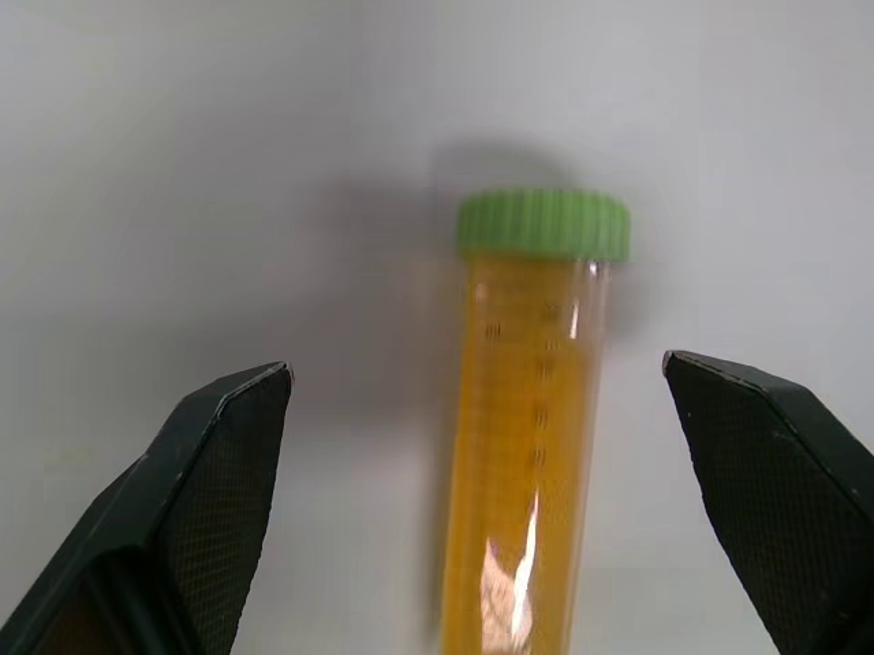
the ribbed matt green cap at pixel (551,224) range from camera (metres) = 0.106
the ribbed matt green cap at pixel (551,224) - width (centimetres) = 1.3
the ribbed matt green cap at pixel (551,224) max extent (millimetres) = 37
